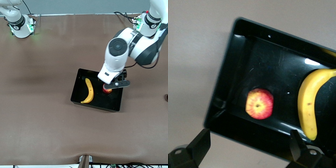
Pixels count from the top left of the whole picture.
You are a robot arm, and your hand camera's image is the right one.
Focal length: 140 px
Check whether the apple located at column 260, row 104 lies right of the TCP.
yes

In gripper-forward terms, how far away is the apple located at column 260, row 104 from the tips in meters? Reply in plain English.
Close to 0.142 metres.

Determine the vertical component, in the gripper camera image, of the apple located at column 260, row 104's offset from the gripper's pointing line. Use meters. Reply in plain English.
Around 0.007 metres up, I think.

